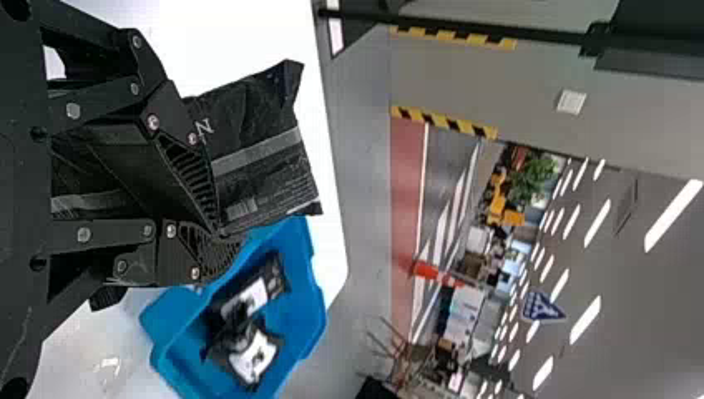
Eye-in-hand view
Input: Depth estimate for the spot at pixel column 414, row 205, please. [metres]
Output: 4.28
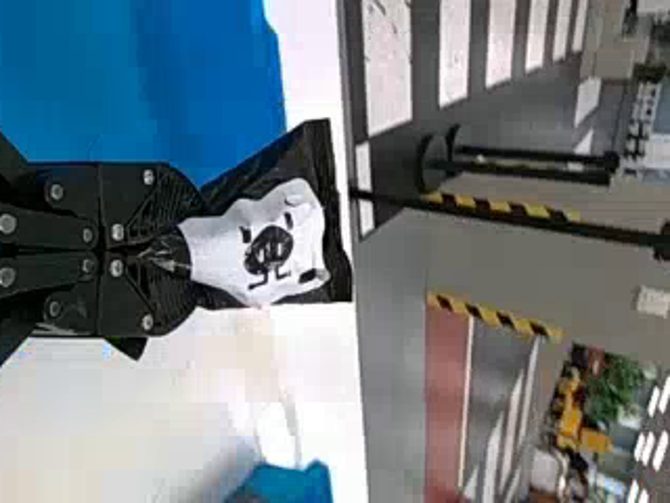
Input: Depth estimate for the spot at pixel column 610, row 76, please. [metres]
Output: 5.61
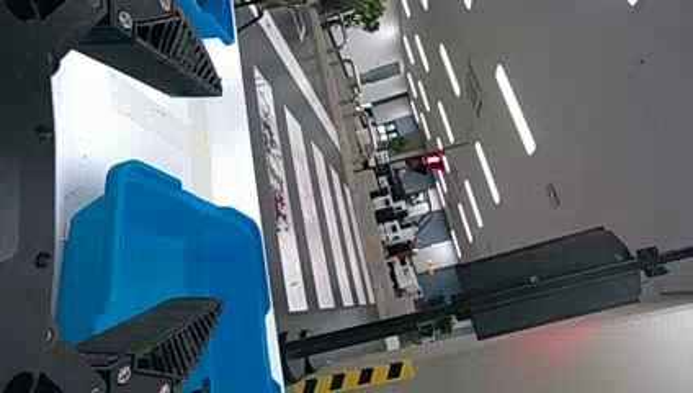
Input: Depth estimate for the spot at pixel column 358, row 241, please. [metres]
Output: 6.42
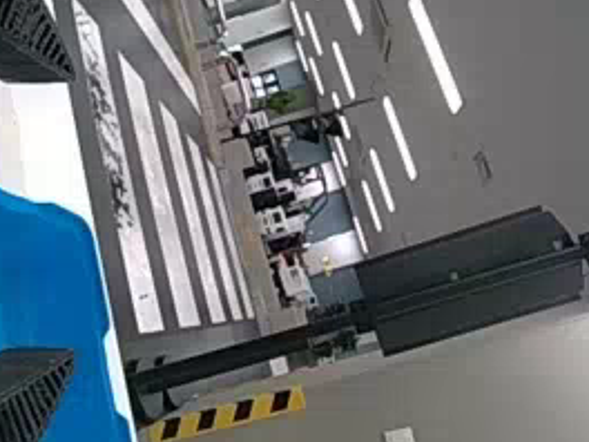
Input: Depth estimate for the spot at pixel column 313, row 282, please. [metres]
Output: 8.91
